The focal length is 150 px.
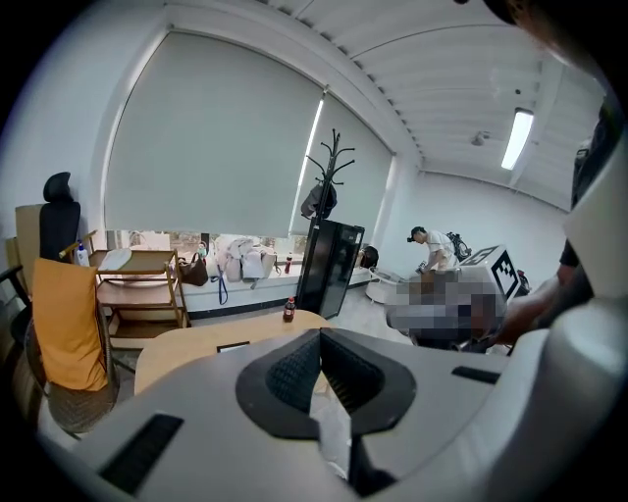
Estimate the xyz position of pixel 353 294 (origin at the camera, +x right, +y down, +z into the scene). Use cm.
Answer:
(58.1, 66.4, 224.9)

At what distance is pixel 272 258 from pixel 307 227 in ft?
1.920

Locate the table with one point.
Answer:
[177, 352]

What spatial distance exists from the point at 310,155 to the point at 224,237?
1216mm

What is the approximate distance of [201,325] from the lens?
1019 millimetres

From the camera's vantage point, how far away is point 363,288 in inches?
99.43

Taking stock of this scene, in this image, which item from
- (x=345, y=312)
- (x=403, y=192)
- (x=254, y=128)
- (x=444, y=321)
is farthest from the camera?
(x=403, y=192)

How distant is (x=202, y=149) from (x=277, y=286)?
1.406m

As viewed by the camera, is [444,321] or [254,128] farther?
[254,128]

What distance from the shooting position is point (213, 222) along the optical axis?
110.7cm

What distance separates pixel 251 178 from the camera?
1176 millimetres

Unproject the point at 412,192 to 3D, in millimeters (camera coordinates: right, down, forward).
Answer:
(2035, -1279, 2710)

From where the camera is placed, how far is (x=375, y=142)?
187.4 centimetres

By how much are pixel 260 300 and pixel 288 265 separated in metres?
0.469

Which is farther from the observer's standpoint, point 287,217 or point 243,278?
point 287,217

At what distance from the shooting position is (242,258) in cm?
120.3

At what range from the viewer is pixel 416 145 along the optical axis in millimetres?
2107

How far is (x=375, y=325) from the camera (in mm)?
1624
